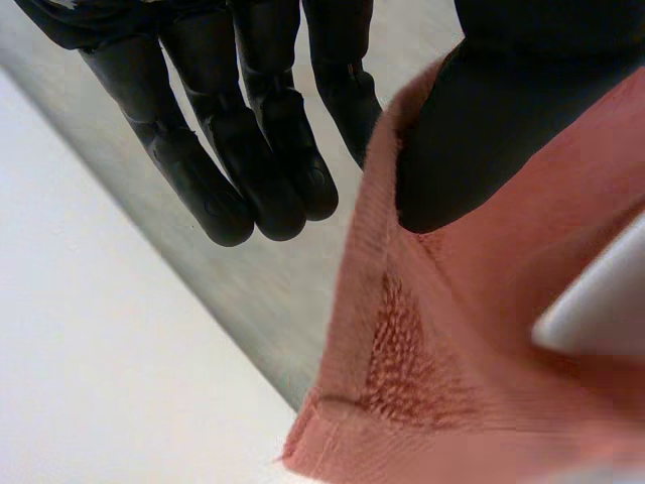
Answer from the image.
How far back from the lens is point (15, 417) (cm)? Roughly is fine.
54 cm

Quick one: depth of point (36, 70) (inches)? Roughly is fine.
22 in

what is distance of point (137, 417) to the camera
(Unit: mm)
555 mm

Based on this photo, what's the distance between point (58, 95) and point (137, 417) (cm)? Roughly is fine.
47 cm

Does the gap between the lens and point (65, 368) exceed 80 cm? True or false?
False

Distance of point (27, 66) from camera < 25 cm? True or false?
False

